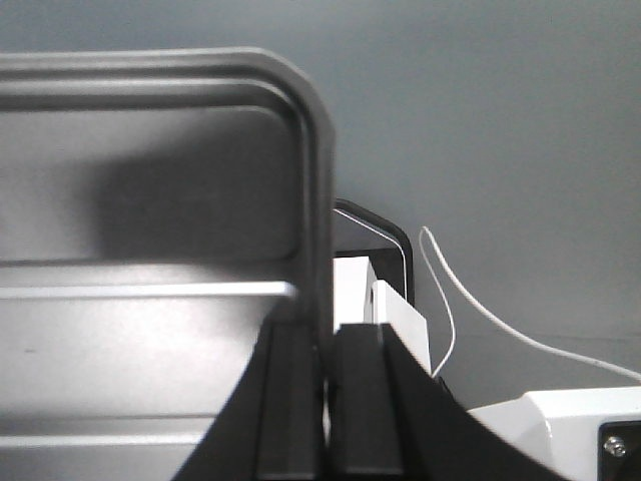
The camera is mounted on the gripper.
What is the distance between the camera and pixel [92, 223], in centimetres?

Measured from the camera, pixel [92, 223] is 13.3cm away.

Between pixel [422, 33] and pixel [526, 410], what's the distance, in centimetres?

Taking depth into account, pixel [422, 33] and pixel [526, 410] are 75.8cm apart.

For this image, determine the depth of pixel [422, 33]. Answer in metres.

In camera coordinates, pixel [422, 33] has a depth of 0.912m.

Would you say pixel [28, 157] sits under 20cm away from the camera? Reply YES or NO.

YES

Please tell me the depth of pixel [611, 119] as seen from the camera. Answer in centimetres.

The z-distance from the camera to pixel [611, 119] is 94.5cm.

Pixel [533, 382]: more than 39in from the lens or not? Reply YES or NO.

YES

